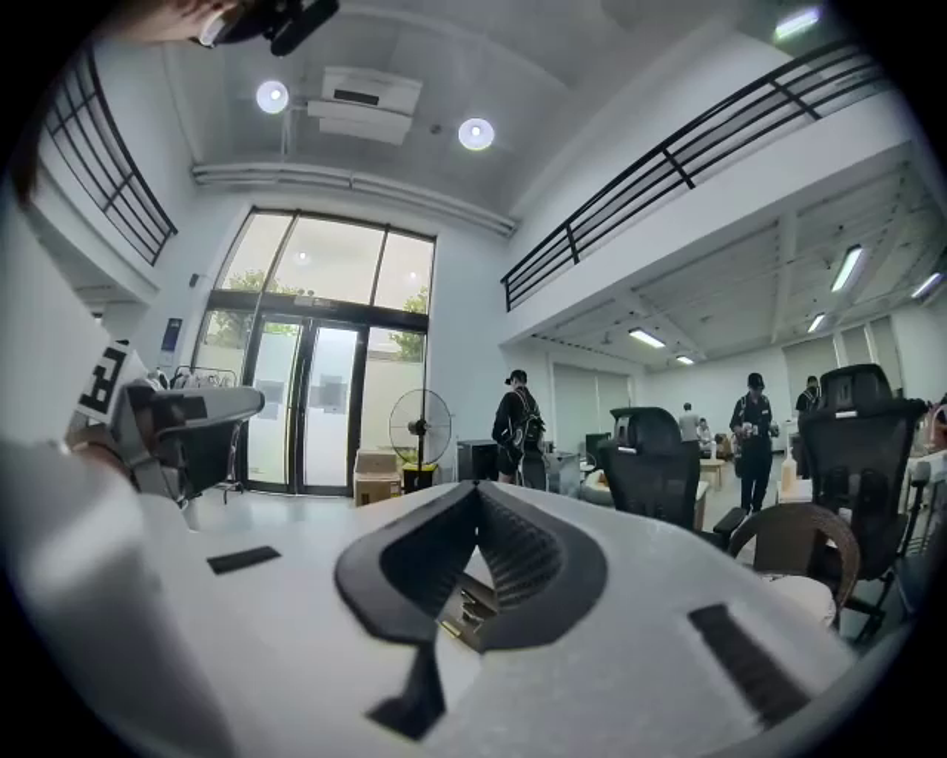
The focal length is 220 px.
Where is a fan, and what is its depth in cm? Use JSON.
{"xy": [419, 425], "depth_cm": 220.5}
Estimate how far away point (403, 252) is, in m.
3.604
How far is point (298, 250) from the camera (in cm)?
276.8
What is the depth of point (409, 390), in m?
3.215
